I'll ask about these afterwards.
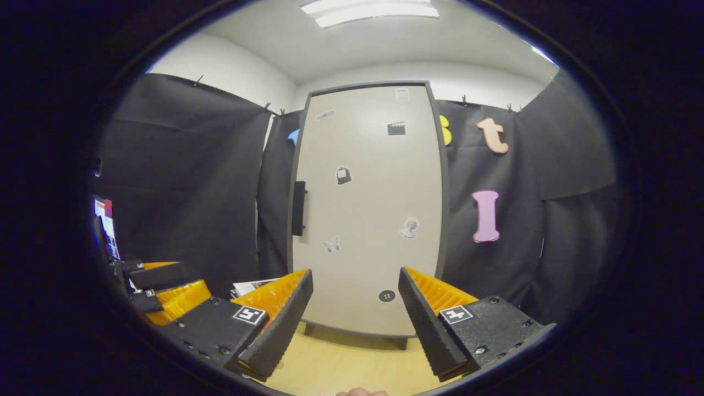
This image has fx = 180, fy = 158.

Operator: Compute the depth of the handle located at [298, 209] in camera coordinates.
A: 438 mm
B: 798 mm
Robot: A
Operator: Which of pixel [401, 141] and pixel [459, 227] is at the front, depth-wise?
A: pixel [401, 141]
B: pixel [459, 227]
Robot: A
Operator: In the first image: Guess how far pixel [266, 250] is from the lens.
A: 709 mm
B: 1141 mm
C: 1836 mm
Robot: B
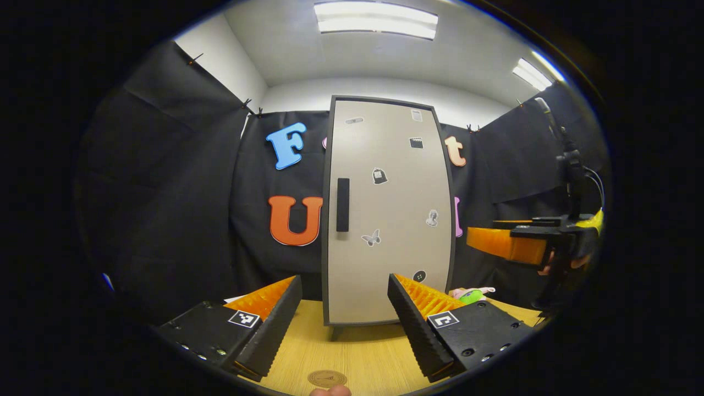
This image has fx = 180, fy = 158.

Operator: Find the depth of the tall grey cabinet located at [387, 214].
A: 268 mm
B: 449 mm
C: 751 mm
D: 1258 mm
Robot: B
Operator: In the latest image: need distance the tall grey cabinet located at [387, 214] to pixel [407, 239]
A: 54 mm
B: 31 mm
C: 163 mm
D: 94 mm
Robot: D
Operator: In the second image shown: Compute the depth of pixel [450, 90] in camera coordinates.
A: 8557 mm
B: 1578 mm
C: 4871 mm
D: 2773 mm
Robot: B
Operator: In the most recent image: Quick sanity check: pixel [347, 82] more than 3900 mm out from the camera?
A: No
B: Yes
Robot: A
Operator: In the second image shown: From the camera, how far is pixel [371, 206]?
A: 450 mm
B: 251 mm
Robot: A
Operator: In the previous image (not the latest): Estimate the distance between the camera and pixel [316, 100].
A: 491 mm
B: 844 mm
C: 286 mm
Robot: A
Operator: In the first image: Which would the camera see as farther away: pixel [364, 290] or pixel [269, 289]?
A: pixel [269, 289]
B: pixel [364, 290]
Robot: B
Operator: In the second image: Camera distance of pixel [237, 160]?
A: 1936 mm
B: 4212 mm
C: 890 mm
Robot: C
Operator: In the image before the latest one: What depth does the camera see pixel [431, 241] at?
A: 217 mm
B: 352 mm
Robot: B
